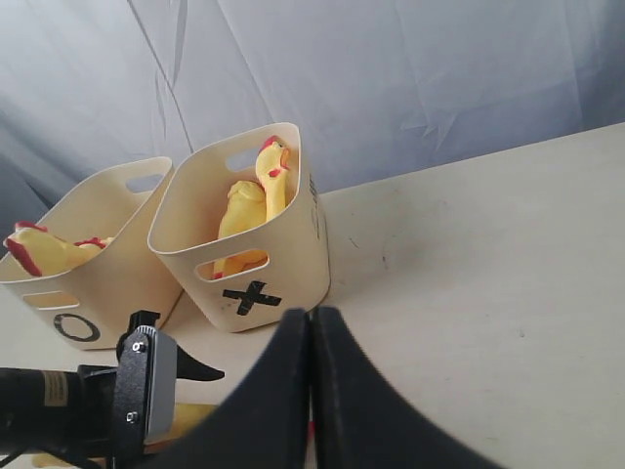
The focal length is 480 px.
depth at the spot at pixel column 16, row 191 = 1.105m
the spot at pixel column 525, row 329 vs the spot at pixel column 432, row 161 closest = the spot at pixel column 525, row 329
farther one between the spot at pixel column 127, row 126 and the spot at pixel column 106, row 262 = the spot at pixel column 127, row 126
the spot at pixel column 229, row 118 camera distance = 0.866m
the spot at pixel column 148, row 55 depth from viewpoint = 0.809m
